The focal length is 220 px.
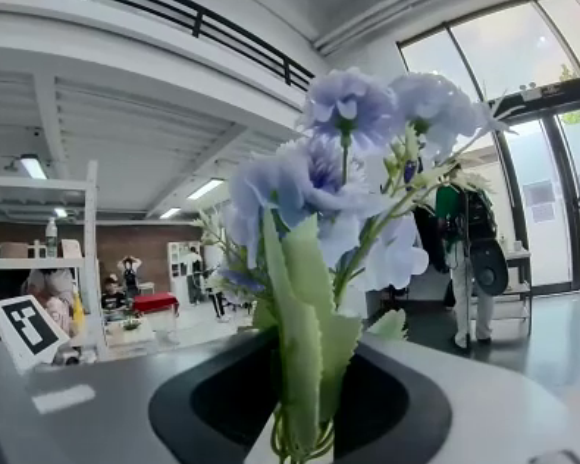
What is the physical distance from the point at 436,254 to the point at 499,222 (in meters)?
1.030

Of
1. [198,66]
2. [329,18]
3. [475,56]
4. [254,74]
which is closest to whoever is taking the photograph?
[198,66]

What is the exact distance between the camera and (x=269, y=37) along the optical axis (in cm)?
260.4

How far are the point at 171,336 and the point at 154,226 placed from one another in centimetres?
331.1

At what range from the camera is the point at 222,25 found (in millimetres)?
1962

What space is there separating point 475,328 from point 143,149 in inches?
175.10

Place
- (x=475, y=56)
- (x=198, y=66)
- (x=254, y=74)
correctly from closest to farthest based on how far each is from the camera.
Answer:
(x=198, y=66), (x=254, y=74), (x=475, y=56)

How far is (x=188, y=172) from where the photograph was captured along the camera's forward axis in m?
3.323

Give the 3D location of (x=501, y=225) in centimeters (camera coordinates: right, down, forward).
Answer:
(272.1, -4.7, 216.2)

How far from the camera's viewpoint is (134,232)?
17.467 ft

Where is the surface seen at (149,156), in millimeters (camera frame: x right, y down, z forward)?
(-2026, -1048, 2803)

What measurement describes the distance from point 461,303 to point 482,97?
2.816m

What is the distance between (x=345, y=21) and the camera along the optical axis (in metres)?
2.977

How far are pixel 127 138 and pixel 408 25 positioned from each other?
4.567 m

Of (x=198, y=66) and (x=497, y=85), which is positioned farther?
(x=497, y=85)

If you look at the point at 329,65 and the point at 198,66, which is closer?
the point at 198,66

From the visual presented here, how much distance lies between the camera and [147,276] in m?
5.426

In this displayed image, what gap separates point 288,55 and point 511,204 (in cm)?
384.8

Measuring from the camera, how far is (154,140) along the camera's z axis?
7.997ft

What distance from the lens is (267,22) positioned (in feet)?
8.634

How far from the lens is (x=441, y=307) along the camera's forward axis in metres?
2.519

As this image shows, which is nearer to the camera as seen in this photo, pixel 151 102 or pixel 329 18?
pixel 151 102

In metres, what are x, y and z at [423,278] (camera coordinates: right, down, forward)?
(1.776, 0.642, 2.651)
